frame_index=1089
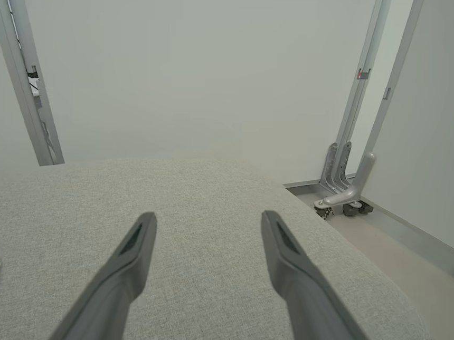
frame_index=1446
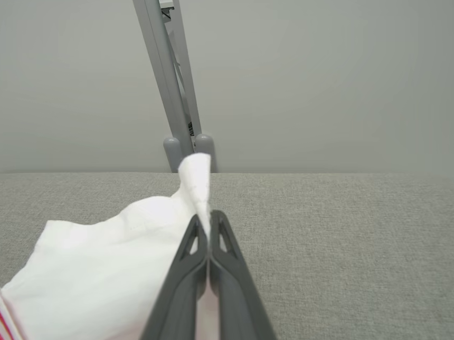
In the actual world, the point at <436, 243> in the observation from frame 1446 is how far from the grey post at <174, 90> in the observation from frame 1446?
44.9 centimetres
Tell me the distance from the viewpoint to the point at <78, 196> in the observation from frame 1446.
29.3 centimetres
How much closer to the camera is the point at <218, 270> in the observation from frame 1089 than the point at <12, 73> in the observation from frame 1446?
22.2 centimetres
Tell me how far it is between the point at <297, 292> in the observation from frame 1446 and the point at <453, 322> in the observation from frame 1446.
10.9 centimetres
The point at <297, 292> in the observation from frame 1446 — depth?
20.4 centimetres
